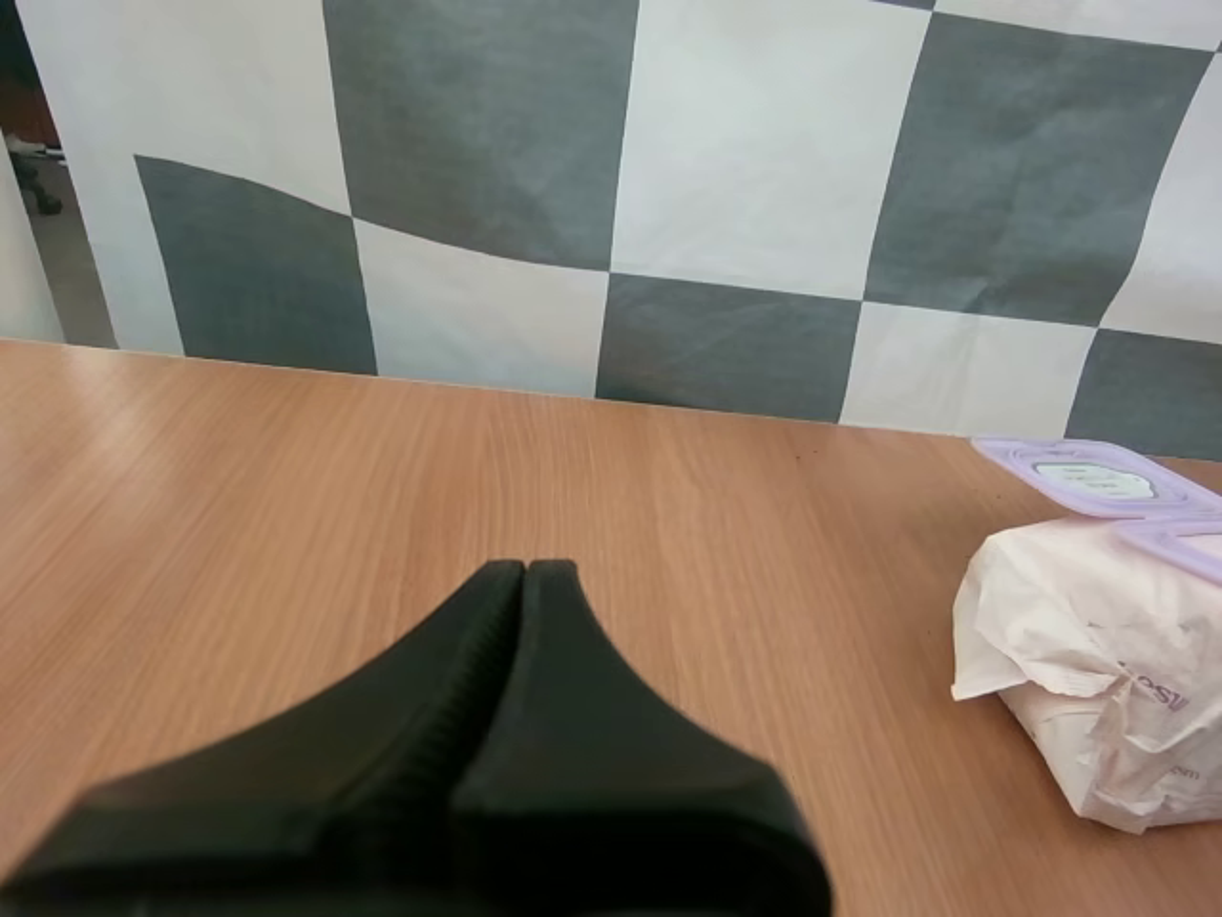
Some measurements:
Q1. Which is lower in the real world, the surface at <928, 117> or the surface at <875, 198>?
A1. The surface at <875, 198>

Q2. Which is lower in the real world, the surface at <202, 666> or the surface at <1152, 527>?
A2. The surface at <202, 666>

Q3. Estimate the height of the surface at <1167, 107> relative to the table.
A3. Around 20.1 centimeters

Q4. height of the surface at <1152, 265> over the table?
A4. Around 11.9 centimeters

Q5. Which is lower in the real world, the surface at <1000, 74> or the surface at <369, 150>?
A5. The surface at <369, 150>

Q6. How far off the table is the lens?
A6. Around 22.3 centimeters

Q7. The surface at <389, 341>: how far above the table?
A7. Around 1.6 centimeters

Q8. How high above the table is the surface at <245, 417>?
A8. Around 0.0 centimeters

